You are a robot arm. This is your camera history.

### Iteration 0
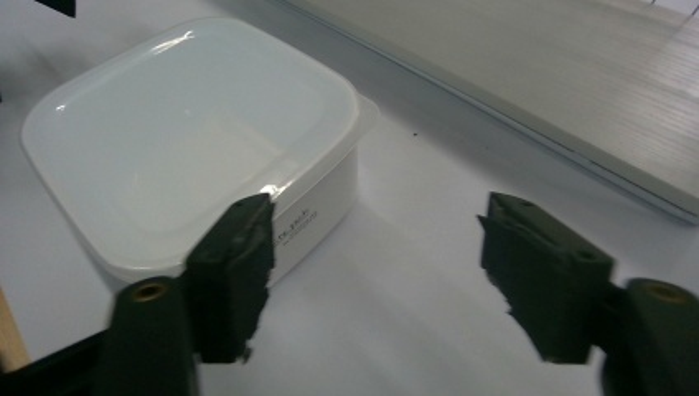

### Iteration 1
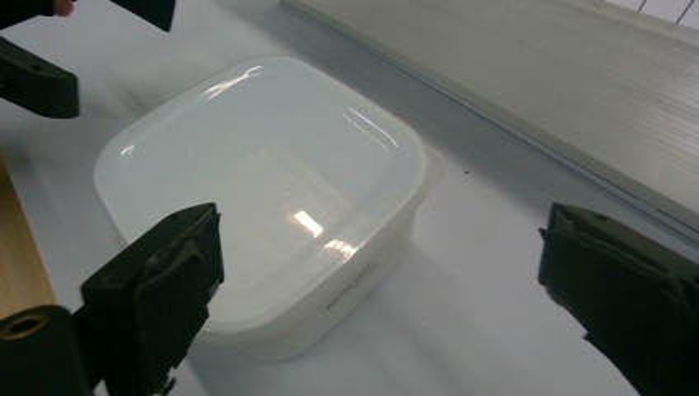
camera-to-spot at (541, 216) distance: 7.5 inches
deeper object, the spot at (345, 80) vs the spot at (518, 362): The spot at (345, 80)
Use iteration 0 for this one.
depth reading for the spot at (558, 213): 7.0 inches
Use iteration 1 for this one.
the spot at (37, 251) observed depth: 8.6 inches
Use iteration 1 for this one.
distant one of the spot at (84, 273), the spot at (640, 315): The spot at (84, 273)
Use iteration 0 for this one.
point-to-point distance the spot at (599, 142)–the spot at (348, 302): 6.0 inches
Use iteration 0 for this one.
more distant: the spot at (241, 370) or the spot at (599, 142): The spot at (599, 142)
